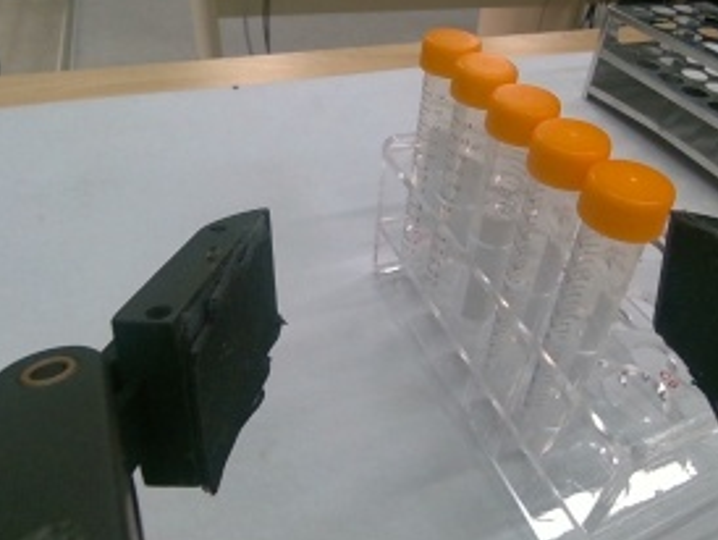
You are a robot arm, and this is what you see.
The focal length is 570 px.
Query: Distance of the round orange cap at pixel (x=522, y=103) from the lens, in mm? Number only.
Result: 163
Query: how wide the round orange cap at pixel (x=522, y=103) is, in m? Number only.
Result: 0.016
